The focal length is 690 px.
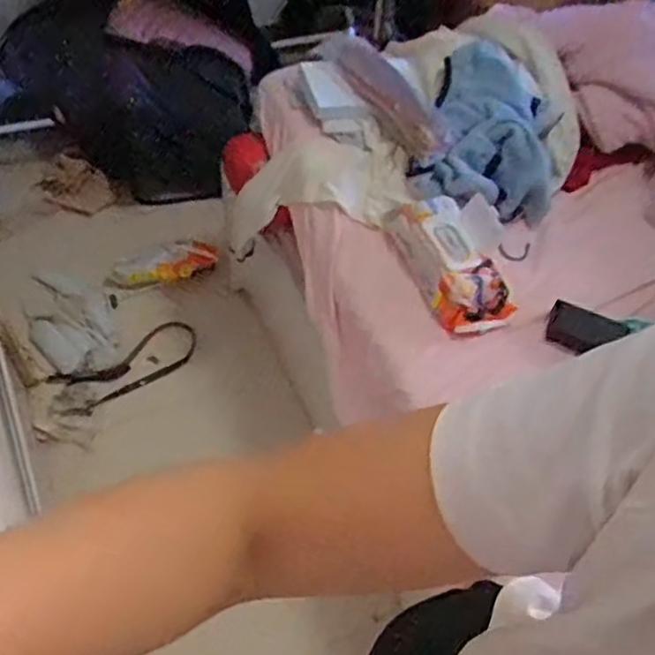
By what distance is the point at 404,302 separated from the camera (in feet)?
3.54

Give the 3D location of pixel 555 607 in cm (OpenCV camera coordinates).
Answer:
(8.0, 9.8, 24.1)

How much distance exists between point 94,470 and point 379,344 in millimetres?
782

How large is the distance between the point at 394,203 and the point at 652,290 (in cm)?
46.5

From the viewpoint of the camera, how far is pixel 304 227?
1.18m

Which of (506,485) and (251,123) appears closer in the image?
(506,485)

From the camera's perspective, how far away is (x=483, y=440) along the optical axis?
0.26m

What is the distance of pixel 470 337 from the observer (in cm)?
106.7

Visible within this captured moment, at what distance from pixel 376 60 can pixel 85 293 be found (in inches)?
38.03

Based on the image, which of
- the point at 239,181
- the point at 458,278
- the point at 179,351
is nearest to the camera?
the point at 458,278

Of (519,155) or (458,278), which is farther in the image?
(519,155)

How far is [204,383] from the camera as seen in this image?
1.72 metres

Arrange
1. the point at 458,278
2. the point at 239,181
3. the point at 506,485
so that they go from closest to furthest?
the point at 506,485
the point at 458,278
the point at 239,181

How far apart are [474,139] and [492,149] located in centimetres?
3.7

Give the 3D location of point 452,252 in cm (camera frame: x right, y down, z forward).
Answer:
(19.9, -11.9, 109.6)

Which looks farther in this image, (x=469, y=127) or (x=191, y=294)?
(x=191, y=294)

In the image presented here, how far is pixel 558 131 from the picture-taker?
4.363 ft

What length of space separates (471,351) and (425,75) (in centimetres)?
66.8

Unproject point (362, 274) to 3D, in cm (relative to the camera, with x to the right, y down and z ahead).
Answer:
(5.6, -8.5, 110.9)

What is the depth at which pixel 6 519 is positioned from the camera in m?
0.99

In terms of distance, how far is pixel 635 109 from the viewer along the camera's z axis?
4.781 ft

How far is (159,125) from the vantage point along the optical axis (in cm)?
191.4

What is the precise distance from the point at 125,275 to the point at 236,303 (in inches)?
12.10
